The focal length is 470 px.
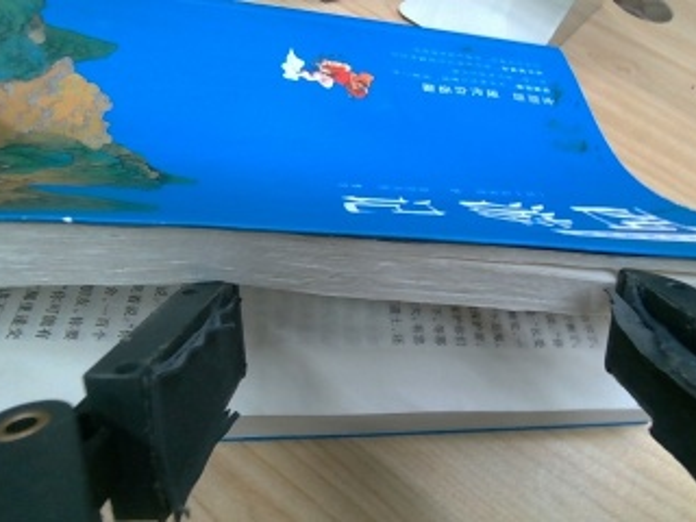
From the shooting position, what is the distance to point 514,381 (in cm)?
14.2

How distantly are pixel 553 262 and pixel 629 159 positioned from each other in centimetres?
17.6

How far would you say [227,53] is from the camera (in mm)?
178

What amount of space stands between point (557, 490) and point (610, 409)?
3.0cm

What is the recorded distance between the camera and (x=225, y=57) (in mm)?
177

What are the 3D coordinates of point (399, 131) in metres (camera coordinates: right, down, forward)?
(0.019, -0.047, 0.170)

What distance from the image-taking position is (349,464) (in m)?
0.136

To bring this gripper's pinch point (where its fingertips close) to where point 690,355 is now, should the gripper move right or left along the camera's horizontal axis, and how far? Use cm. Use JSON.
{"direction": "right", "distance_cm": 3.6}

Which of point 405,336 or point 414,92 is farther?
point 414,92

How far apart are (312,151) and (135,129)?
5.2 cm

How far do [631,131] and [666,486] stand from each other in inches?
6.97

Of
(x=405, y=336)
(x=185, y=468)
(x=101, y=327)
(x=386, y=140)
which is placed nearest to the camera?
(x=185, y=468)

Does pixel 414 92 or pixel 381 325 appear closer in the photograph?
pixel 381 325

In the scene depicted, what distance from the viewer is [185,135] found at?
0.147 meters

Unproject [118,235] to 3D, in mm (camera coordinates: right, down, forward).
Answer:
(-41, -4, 87)

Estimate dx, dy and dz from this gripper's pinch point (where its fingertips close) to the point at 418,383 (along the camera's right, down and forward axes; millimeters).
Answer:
(4, 30, 28)

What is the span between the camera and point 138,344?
0.232 ft

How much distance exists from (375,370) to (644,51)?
0.938 ft

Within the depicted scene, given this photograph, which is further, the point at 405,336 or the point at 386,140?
the point at 386,140

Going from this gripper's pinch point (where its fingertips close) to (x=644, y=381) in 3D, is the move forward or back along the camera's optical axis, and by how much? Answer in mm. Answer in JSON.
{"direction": "back", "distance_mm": 34}

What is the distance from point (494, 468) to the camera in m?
0.140

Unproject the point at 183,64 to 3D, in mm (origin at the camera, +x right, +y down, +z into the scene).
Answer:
(-58, -70, 171)

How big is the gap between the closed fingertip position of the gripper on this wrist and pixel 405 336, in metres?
0.037

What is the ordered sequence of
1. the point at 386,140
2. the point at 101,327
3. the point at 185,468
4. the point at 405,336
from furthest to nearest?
1. the point at 386,140
2. the point at 405,336
3. the point at 101,327
4. the point at 185,468

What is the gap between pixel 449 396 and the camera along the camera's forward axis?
138 mm

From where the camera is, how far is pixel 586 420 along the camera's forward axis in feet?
0.484

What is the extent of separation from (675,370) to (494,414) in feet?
0.247
